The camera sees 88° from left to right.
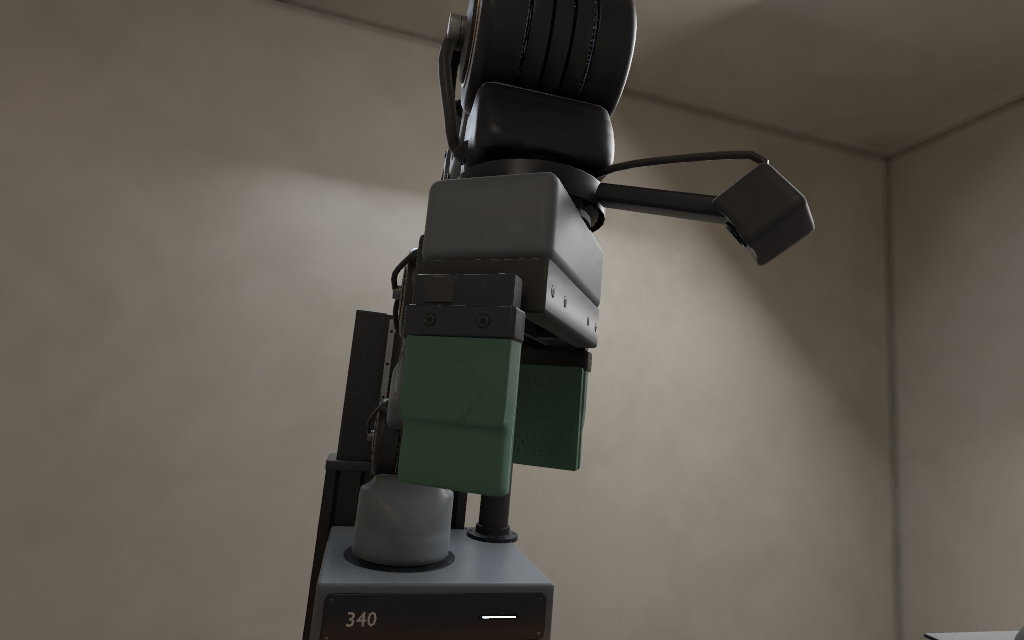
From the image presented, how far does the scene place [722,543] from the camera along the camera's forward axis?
8.110 feet

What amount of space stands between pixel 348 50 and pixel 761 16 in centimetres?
170.5

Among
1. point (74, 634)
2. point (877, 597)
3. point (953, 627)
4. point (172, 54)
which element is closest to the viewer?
point (74, 634)

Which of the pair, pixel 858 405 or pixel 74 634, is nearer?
pixel 74 634

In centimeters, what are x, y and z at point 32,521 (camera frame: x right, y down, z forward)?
(-162.0, 68.1, 179.4)

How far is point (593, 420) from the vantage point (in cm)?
238.0

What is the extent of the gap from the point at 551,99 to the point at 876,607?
3385 millimetres

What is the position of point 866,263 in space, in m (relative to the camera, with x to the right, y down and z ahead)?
(1.955, -0.312, 2.929)

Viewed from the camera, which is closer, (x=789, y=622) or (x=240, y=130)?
(x=240, y=130)

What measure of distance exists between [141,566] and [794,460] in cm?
281.5

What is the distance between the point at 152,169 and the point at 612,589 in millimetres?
2530

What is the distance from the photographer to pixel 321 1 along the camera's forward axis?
2.224 metres

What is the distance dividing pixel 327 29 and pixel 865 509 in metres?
3.445

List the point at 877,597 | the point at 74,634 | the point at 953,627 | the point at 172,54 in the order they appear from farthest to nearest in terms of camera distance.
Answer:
the point at 877,597 > the point at 953,627 > the point at 172,54 > the point at 74,634

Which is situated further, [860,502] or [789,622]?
[860,502]

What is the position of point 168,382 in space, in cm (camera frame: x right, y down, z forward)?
(-126.4, 23.0, 195.5)

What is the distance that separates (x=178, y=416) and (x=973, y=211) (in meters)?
3.629

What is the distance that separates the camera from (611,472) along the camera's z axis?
7.779ft

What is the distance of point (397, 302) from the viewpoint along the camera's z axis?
0.564m

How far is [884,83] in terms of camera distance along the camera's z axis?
2424 mm

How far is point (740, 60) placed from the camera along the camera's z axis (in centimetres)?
235.6

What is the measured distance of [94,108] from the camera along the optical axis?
79.02 inches

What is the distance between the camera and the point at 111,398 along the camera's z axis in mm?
1901
